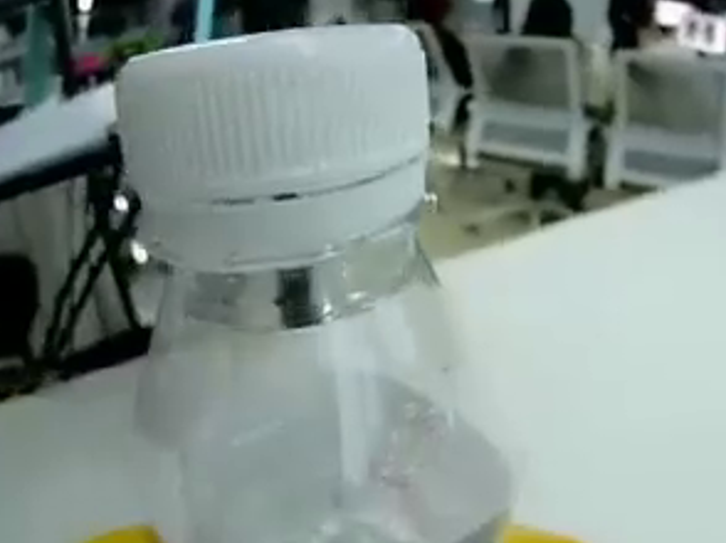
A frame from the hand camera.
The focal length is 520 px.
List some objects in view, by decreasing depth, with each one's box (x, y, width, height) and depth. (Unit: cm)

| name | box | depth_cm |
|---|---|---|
| white office chair | [410, 22, 57, 111] | 224.7 |
| white office chair | [464, 35, 126, 145] | 178.5 |

